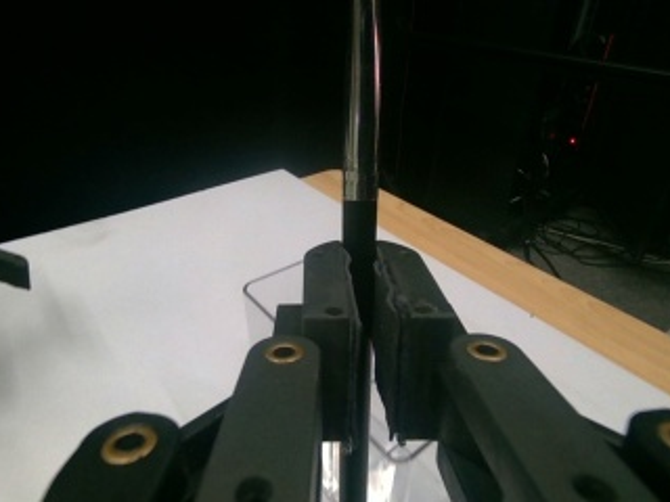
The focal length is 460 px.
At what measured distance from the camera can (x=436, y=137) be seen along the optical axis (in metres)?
1.785

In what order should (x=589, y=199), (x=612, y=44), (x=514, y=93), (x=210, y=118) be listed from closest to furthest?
(x=210, y=118)
(x=514, y=93)
(x=612, y=44)
(x=589, y=199)

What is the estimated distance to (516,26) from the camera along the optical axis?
4.831ft

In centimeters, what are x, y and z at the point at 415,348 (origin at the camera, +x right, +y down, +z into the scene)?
(1.3, 1.5, 7.3)

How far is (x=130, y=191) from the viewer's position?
0.775 m

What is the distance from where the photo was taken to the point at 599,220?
2.023 m

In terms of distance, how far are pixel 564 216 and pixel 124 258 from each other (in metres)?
2.045

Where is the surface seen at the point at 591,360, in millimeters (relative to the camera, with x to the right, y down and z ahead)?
(200, 86, 361)

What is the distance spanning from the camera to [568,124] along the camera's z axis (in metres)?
1.917

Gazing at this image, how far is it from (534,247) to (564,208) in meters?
0.368

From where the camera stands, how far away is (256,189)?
61.4 cm

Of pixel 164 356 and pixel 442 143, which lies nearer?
pixel 164 356

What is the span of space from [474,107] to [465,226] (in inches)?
18.42

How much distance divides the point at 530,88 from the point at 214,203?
132.8 centimetres

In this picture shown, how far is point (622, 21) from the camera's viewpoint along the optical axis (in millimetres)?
1666

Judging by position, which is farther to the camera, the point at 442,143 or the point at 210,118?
the point at 442,143

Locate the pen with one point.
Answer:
[359, 126]

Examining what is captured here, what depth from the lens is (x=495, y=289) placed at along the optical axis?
46.6 cm
